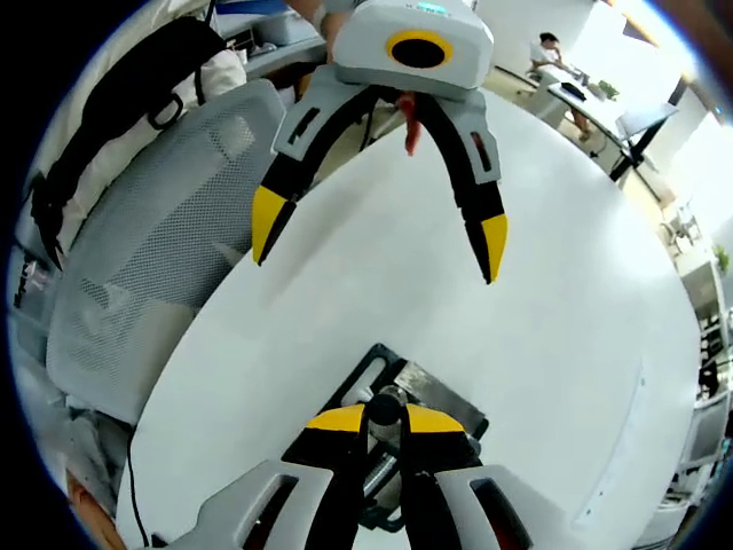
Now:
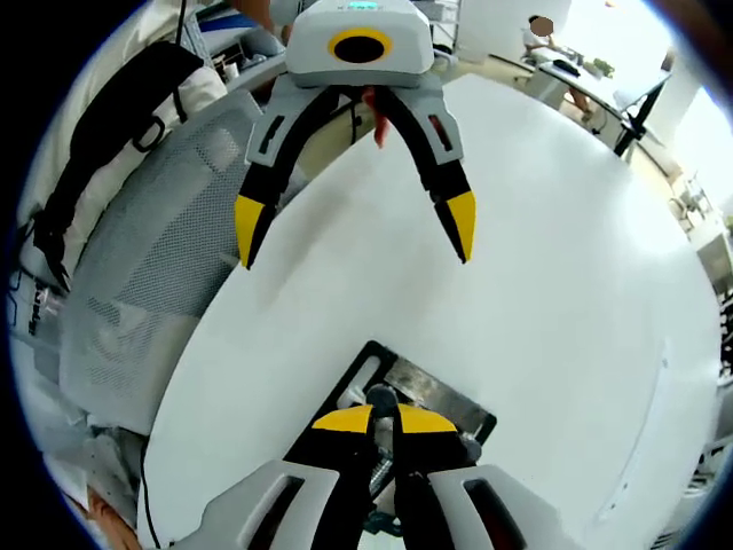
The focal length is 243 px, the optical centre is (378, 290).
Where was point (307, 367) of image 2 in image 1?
[312, 365]
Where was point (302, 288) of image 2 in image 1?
[311, 286]
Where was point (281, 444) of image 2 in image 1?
[276, 441]
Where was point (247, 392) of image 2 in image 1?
[248, 388]
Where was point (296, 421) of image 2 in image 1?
[294, 418]
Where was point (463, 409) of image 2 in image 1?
[463, 411]
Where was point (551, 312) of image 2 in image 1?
[544, 325]
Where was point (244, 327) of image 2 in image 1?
[247, 321]
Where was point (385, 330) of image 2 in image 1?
[392, 334]
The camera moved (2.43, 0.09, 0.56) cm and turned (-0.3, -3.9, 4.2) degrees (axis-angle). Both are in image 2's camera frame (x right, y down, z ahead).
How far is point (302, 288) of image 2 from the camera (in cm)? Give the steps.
In image 1: (311, 286)
Lens distortion: small
Without the rotation = (311, 286) rotated by (0.3, 3.9, -4.2) degrees = (328, 289)
Disparity in x = 328 - 302 = 26 px
Pixels from centre = 328 - 378 = -50 px
Depth = (focal length × move right - pixels from centre × move ahead) / disparity = (243 × 2.43 - (-50) × 0.56) / 26 = (590.49 - (-28)) / 26 = 618.49 / 26 = 23.8 cm
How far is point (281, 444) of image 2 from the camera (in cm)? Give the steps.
In image 1: (276, 441)
Lens distortion: too large to triangulate
Depth ≈ 18.4 cm
